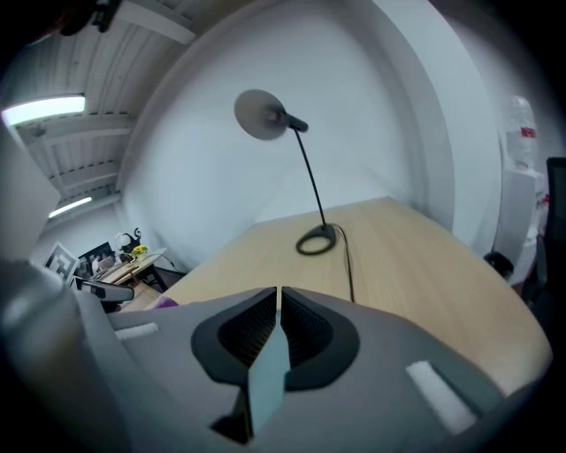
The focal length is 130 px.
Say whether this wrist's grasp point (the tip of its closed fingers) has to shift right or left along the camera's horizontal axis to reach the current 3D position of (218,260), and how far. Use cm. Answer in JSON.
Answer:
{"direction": "left", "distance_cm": 30.2}

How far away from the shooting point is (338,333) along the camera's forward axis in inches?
1.78

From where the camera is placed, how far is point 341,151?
69.2cm

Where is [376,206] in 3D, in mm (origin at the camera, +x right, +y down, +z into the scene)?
(470, -89, 594)

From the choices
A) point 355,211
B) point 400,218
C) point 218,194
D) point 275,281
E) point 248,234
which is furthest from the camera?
point 218,194

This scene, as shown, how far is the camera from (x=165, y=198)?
1336 mm

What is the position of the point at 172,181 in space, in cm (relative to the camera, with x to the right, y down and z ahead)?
(-121.4, -46.7, 118.8)

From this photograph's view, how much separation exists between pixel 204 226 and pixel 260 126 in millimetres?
1209

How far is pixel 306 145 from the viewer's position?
0.74 m

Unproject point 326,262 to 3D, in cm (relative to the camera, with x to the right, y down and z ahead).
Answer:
(11.9, 10.5, 35.0)

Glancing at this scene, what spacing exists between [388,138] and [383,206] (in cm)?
42.3

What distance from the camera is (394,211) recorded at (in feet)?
1.55

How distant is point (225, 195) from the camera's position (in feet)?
3.40

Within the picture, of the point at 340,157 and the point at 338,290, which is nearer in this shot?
the point at 338,290

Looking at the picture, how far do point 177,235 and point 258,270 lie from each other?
1759 mm

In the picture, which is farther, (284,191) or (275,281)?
(284,191)

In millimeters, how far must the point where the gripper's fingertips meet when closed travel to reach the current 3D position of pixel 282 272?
282

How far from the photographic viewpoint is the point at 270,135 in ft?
1.16

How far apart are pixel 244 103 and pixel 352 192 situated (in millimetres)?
725

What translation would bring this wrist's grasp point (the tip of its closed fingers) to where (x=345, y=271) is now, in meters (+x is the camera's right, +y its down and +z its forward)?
(0.156, 0.060, 0.188)

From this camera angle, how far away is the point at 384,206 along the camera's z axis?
1.832ft

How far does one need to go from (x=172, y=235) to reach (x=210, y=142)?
4.823ft

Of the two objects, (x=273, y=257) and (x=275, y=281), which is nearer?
(x=275, y=281)

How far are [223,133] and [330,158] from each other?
0.79m

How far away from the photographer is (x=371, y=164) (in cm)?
66.1

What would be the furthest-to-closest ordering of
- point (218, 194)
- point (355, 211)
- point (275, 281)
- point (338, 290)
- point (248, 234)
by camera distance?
point (218, 194), point (248, 234), point (355, 211), point (275, 281), point (338, 290)

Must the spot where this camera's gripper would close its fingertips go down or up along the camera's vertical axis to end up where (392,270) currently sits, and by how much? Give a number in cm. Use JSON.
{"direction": "down", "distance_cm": 4.6}
